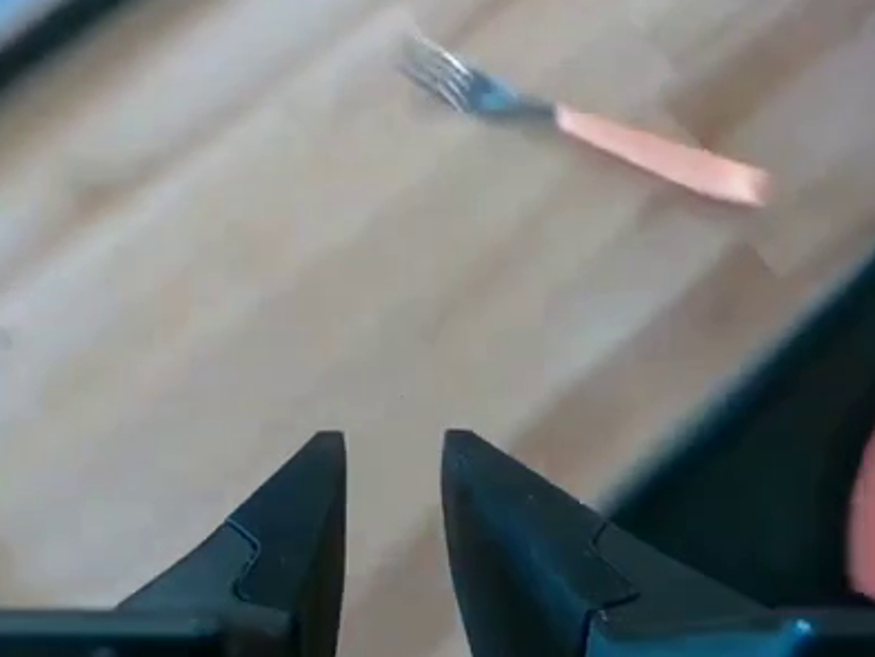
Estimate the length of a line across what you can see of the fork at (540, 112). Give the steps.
Real size ≈ 20.7 cm
Endpoints: (404, 59), (762, 199)
Size in the image = √((762 - 404)² + (199 - 59)²) = 384 px
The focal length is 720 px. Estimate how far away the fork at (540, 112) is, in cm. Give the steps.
Depth = focal length · real size / size in the image = 720 · 20.7 / 384 = 38.8 cm
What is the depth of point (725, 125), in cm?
38.7
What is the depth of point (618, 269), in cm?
37.7
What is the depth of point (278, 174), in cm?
39.3
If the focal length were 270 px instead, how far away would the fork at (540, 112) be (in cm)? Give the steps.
Depth = focal length · real size / size in the image = 270 · 20.7 / 384 = 14.6 cm
